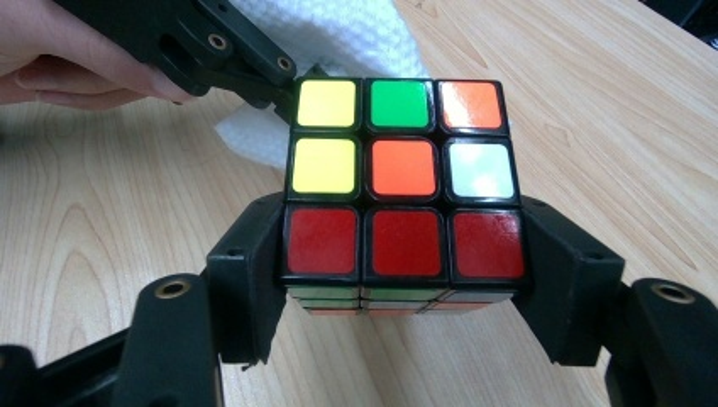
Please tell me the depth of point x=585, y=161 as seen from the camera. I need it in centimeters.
about 22.6 cm

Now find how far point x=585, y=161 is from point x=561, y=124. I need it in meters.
about 0.032 m

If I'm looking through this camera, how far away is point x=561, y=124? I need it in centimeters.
about 24.4 cm

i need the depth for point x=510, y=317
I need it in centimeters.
about 17.0 cm

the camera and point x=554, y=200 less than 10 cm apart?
no

